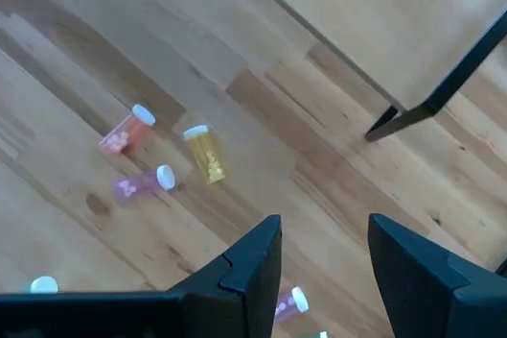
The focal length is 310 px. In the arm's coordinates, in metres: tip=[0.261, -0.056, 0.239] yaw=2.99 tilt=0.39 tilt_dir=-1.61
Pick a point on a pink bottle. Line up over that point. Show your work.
Pink bottle: at (156, 181)
Spot straight below the gripper: (320, 194)
Gap right in the image ≈ -0.190 m
Gap up in the image ≈ 0.016 m
Image right, in the arm's axes = (cos(yaw), sin(yaw)) = (cos(2.99), sin(2.99)) = (-0.989, 0.151)
Image up, in the arm's axes = (-sin(yaw), cos(yaw)) = (-0.151, -0.989)
Move = gap right × image right + gap up × image up = -0.190 × (-0.989, 0.151) + 0.016 × (-0.151, -0.989) = (0.185, -0.045) m
Target = tip + move = (0.261, -0.056) + (0.185, -0.045) = (0.446, -0.101) m
Length of the move = √(0.185² + (-0.045)²) = 0.190 m
Already lined up (within 0.02 m)? 0.190 ≥ 0.02, so no
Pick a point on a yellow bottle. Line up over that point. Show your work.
Yellow bottle: at (199, 138)
Spot straight below the gripper: (320, 194)
Gap right in the image ≈ -0.139 m
Gap up in the image ≈ 0.065 m
Image right, in the arm's axes = (cos(yaw), sin(yaw)) = (cos(2.99), sin(2.99)) = (-0.989, 0.151)
Image up, in the arm's axes = (-sin(yaw), cos(yaw)) = (-0.151, -0.989)
Move = gap right × image right + gap up × image up = -0.139 × (-0.989, 0.151) + 0.065 × (-0.151, -0.989) = (0.128, -0.085) m
Target = tip + move = (0.261, -0.056) + (0.128, -0.085) = (0.389, -0.141) m
Length of the move = √(0.128² + (-0.085)²) = 0.154 m
Already lined up (within 0.02 m)? 0.154 ≥ 0.02, so no
